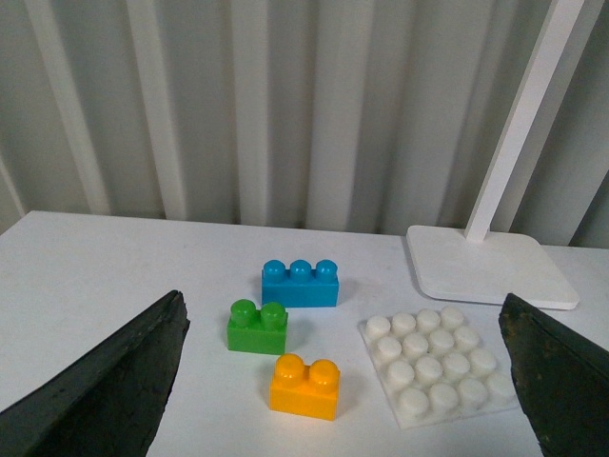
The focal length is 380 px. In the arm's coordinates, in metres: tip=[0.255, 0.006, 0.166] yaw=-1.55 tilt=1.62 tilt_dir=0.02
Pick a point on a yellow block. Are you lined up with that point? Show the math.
Yellow block: at (304, 386)
Going straight down, the gripper lands: below the image
Gap right in the image ~ -0.002 m
Gap up in the image ~ 0.167 m
Image right, in the arm's axes = (cos(yaw), sin(yaw)) = (cos(-1.55), sin(-1.55)) = (0.021, -1.000)
Image up, in the arm's axes = (-sin(yaw), cos(yaw)) = (1.000, 0.021)
Move = gap right * image right + gap up * image up = -0.002 * (0.021, -1.000) + 0.167 * (1.000, 0.021) = (0.167, 0.006) m
New position = tip + move = (0.255, 0.006) + (0.167, 0.006) = (0.422, 0.012) m
Length of the move = sqrt(0.167**2 + 0.006**2) = 0.167 m
Lined up (within 0.02 m)? 0.167 >= 0.02, so no
